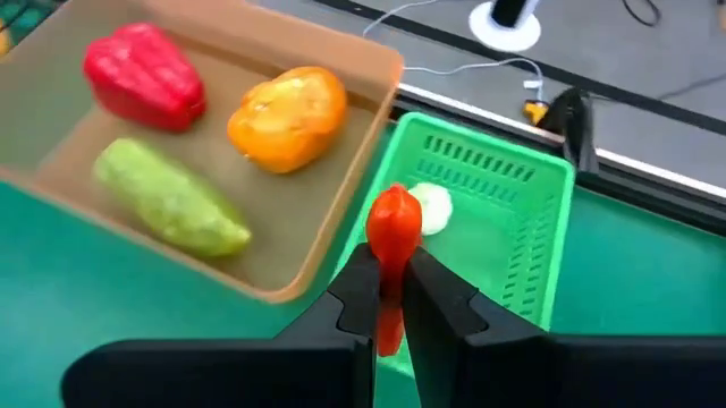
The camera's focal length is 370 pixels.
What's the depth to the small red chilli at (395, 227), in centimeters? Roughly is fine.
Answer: 10 cm
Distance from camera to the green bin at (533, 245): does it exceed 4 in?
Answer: yes
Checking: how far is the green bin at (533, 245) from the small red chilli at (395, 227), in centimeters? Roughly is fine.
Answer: 17 cm
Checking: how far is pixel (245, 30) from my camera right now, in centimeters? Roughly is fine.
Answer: 30 cm
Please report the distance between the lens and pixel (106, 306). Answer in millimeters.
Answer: 245 mm
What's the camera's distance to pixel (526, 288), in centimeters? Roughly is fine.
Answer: 22 cm
